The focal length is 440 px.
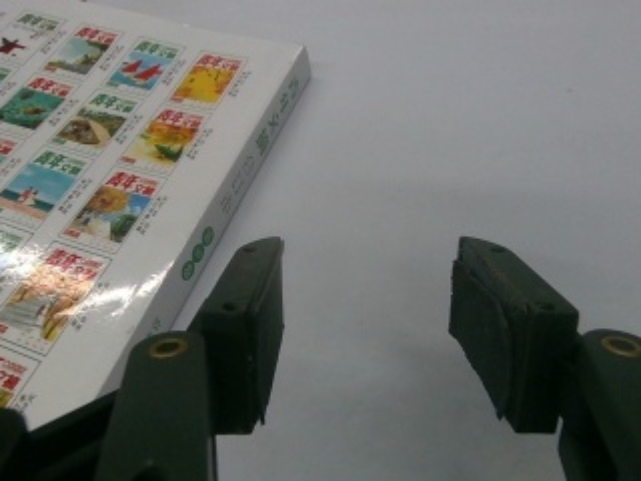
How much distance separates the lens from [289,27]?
0.823 feet

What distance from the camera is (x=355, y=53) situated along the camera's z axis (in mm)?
230

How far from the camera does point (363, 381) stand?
0.142 m

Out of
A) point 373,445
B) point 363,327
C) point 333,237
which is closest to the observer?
point 373,445

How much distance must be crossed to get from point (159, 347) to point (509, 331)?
0.193ft

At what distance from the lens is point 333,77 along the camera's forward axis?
22.4 centimetres

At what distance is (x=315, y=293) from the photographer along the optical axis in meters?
0.162

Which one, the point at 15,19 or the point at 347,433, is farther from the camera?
the point at 15,19

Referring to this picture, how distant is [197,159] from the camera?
0.195 m

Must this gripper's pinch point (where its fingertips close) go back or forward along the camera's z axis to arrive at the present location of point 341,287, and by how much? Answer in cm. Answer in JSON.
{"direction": "forward", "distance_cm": 4.9}

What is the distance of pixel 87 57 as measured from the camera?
0.236 meters

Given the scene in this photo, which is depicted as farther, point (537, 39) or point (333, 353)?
point (537, 39)

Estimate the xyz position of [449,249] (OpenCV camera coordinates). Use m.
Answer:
(0.048, 0.003, 0.162)

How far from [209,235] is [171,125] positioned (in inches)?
2.58

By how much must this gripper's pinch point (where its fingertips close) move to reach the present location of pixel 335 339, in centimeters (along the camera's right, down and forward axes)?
(-0.6, 2.8, 3.9)

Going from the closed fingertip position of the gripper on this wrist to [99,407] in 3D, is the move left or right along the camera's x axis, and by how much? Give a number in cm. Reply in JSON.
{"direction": "left", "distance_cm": 4.4}

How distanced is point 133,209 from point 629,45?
0.788ft

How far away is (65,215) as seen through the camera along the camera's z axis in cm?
18.9

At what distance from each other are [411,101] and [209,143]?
9.7cm

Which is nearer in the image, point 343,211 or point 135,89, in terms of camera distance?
point 343,211

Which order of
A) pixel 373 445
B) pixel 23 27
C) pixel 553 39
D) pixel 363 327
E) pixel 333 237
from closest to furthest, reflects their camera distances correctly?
pixel 373 445 → pixel 363 327 → pixel 333 237 → pixel 553 39 → pixel 23 27

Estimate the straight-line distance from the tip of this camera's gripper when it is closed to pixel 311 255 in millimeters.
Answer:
62

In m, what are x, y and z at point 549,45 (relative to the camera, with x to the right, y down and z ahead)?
(0.113, -0.096, 0.211)

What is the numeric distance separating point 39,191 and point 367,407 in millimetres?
170

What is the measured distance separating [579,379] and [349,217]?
12.0 centimetres

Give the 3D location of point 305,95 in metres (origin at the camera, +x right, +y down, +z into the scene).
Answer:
(-0.008, -0.074, 0.222)

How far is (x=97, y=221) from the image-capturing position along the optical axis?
18.5cm
